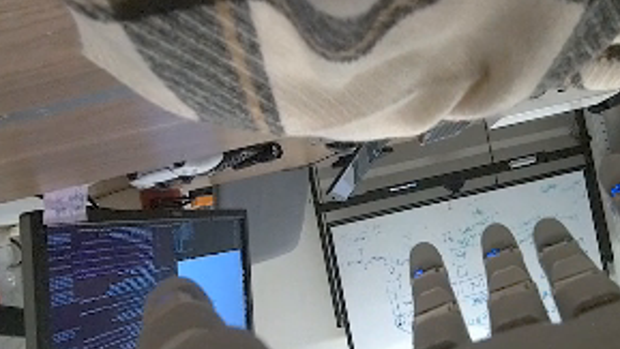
(1) Tell me if the spot at [301, 193] is beyond 30 inches from the camera. (yes/no)
Solution: yes
(2) I'd like the distance from the camera to the spot at [352, 206].
Solution: 81.7 inches
(3) What's the depth to the spot at [116, 116]?
Solution: 16.5 inches
(4) Camera-to-spot at [31, 343] range?
Solution: 26.4 inches
(5) Along the viewing direction, how far away is the spot at [571, 99]?
Solution: 19.7 inches
(6) If I'm looking through this camera, how far away is the spot at [342, 268]?
Solution: 81.6 inches
